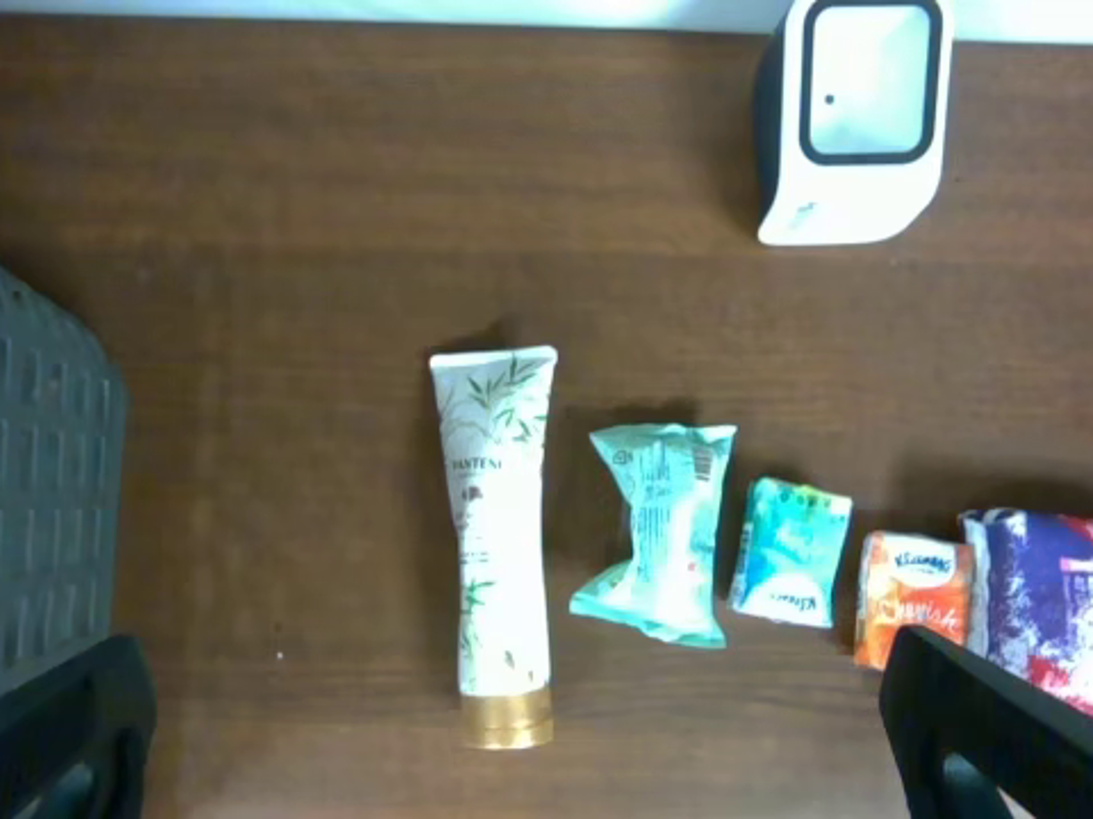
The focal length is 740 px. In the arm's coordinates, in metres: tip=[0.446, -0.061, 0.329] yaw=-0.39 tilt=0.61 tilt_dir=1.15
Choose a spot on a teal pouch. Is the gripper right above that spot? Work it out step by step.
Teal pouch: at (666, 458)
Spot straight below the gripper: (508, 559)
Gap right in the image ≈ 0.085 m
Gap up in the image ≈ 0.054 m
Image right, in the arm's axes = (cos(yaw), sin(yaw)) = (cos(-0.39), sin(-0.39)) = (0.925, -0.380)
Image up, in the arm's axes = (-sin(yaw), cos(yaw)) = (0.380, 0.925)
Move = gap right × image right + gap up × image up = 0.085 × (0.925, -0.380) + 0.054 × (0.380, 0.925) = (0.099, 0.018) m
Target = tip + move = (0.446, -0.061) + (0.099, 0.018) = (0.545, -0.043) m
Length of the move = √(0.099² + 0.018²) = 0.101 m
Lined up (within 0.02 m)? 0.101 ≥ 0.02, so no
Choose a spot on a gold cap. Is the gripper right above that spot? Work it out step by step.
Gold cap: at (504, 720)
Spot straight below the gripper: (508, 559)
Gap right in the image ≈ 0.000 m
Gap up in the image ≈ -0.081 m
Image right, in the arm's axes = (cos(yaw), sin(yaw)) = (cos(-0.39), sin(-0.39)) = (0.925, -0.380)
Image up, in the arm's axes = (-sin(yaw), cos(yaw)) = (0.380, 0.925)
Move = gap right × image right + gap up × image up = 0.000 × (0.925, -0.380) + (-0.081) × (0.380, 0.925) = (-0.031, -0.075) m
Target = tip + move = (0.446, -0.061) + (-0.031, -0.075) = (0.415, -0.136) m
Length of the move = √((-0.031)² + (-0.075)²) = 0.081 m
Lined up (within 0.02 m)? 0.081 ≥ 0.02, so no
